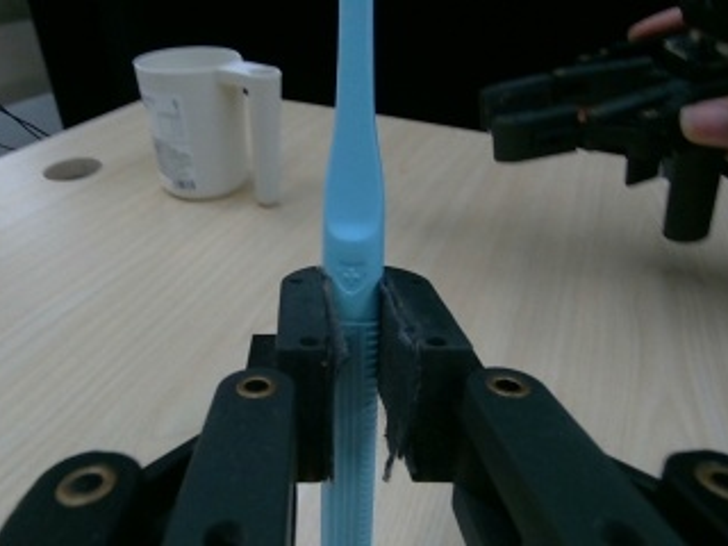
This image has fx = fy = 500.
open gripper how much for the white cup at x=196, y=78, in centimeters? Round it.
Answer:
Just about 9 centimeters.
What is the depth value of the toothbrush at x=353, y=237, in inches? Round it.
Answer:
3 inches, roughly.
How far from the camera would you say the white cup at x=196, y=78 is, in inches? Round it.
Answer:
The white cup at x=196, y=78 sits about 13 inches away.
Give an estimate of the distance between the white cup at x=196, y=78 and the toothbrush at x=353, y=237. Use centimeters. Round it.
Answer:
They're about 28 centimeters apart.
